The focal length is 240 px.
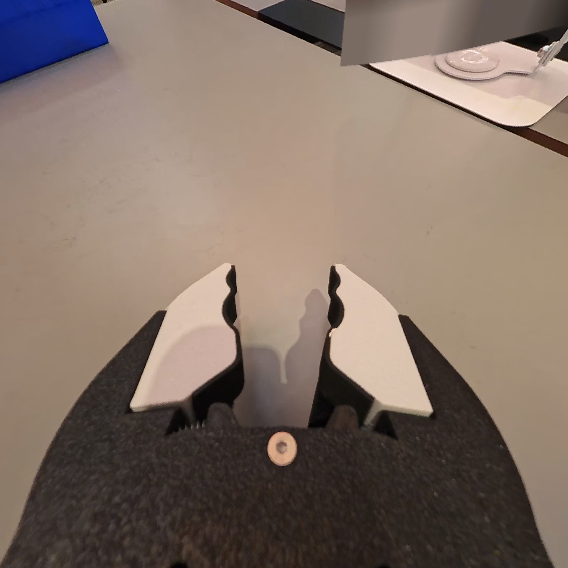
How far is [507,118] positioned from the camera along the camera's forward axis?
0.853 feet

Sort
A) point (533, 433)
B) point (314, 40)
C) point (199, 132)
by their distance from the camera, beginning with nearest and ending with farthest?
point (533, 433) → point (199, 132) → point (314, 40)

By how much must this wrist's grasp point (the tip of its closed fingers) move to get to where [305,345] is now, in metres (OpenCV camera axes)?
(0.015, 0.054, 0.026)

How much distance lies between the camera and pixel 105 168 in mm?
263

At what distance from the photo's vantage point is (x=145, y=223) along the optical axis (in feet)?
0.740

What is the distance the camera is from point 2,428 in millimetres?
155

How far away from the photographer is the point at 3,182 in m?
0.260

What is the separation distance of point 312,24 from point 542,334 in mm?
530

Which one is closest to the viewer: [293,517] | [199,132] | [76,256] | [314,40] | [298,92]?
[293,517]

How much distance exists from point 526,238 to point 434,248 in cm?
7.7

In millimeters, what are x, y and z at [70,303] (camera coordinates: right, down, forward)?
(-173, 16, 192)

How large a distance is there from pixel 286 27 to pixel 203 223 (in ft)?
1.380

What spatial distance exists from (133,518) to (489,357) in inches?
7.98

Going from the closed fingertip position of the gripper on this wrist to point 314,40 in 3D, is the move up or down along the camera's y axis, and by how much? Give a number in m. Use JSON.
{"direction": "up", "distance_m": 0.377}

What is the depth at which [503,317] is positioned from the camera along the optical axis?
0.171 metres

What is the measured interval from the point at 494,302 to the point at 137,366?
0.225 meters

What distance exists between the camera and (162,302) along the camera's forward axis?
0.621ft

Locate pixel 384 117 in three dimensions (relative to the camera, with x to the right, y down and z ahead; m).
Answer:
(0.117, -0.194, 0.277)

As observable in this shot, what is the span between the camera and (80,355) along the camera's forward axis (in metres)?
0.174

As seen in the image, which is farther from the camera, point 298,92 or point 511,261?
point 298,92

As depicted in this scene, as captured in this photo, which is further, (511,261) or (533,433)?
(511,261)

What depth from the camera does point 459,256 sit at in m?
0.194

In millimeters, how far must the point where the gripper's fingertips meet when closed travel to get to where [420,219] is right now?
148

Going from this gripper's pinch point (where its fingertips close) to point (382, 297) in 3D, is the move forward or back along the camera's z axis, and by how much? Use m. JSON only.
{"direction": "back", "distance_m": 0.043}

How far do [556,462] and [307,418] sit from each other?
14.1 centimetres

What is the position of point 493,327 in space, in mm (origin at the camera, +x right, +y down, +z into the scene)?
(147, 31, 168)

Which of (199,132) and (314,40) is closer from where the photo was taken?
(199,132)
